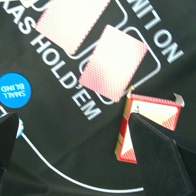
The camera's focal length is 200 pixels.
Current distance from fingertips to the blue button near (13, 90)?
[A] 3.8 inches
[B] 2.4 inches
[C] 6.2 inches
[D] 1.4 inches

[C] 6.2 inches

